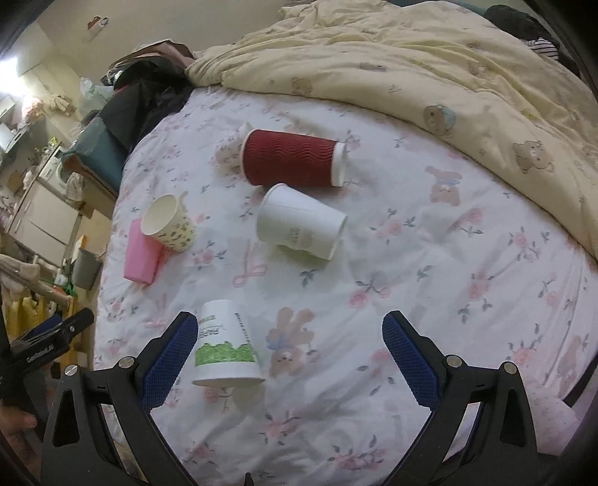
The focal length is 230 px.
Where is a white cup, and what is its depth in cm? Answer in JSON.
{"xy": [293, 220], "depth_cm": 22.6}
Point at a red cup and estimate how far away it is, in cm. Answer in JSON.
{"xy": [273, 157], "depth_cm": 27.6}
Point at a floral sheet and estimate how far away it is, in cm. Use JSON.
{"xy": [441, 243], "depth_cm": 21.2}
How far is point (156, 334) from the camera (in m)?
0.270
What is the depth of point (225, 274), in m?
0.288
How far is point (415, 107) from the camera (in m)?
0.251
